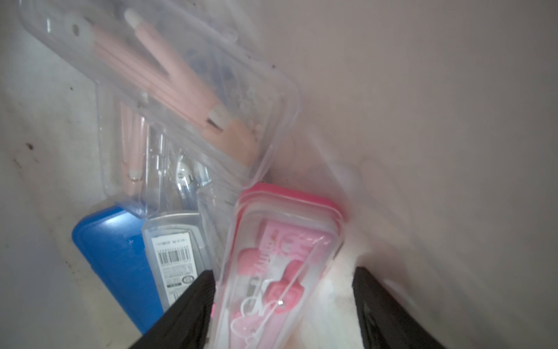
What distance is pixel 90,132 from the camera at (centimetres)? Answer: Maybe 11.1 centimetres.
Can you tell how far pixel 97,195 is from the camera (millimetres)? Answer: Its depth is about 127 millimetres.
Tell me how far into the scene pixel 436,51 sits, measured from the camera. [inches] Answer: Looks like 2.8 inches.
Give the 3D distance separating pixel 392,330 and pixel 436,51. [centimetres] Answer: That's roughly 9.4 centimetres.
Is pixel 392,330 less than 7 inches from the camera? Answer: Yes.
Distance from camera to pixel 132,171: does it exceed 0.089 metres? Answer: Yes.
